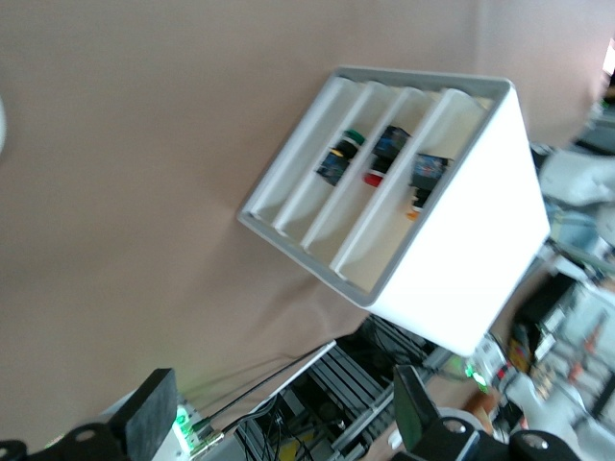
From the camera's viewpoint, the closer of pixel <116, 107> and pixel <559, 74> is pixel <116, 107>.
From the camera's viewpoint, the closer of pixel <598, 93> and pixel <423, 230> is pixel <423, 230>.
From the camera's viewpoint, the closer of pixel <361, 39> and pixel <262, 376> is pixel <361, 39>.
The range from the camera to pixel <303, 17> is 516 millimeters.
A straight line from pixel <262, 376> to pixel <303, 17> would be 664 millimeters long.
